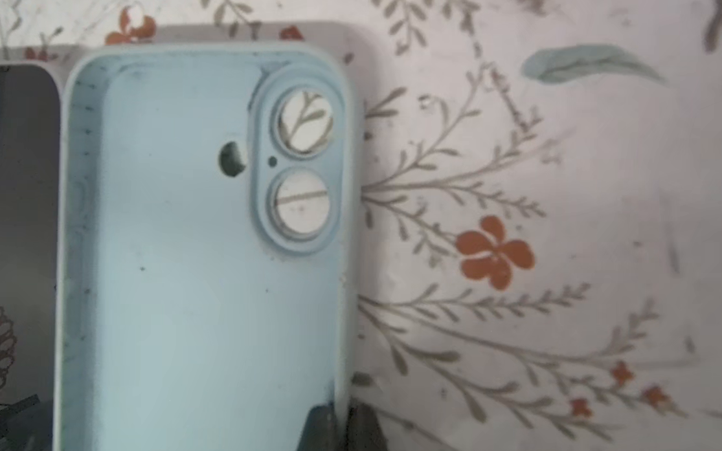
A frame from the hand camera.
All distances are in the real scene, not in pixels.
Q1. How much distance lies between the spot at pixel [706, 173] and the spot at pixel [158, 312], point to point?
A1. 12.2 cm.

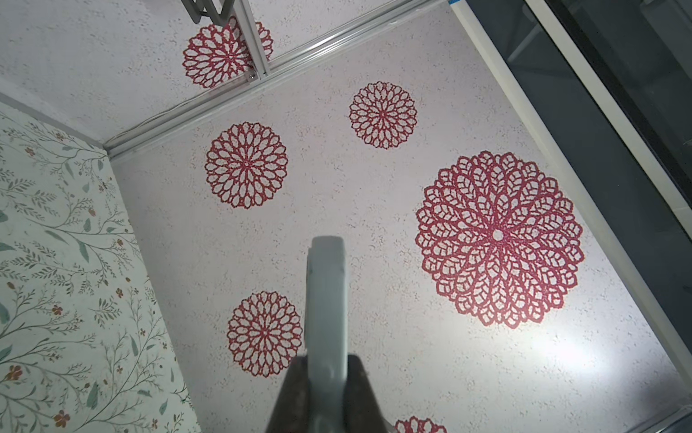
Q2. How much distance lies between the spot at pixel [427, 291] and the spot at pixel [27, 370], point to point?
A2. 67.5 cm.

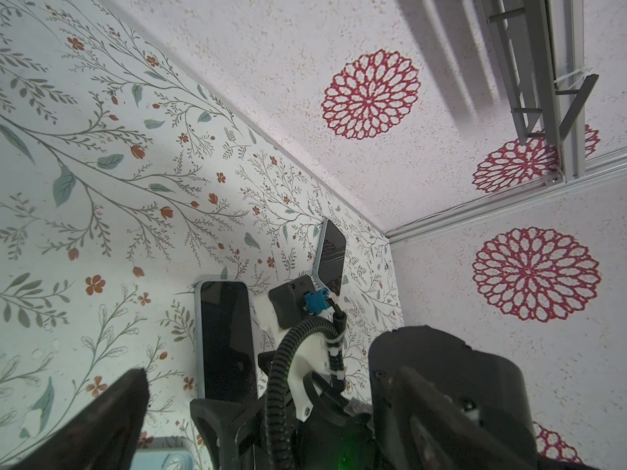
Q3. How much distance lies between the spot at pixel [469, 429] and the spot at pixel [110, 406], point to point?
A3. 9.3 cm.

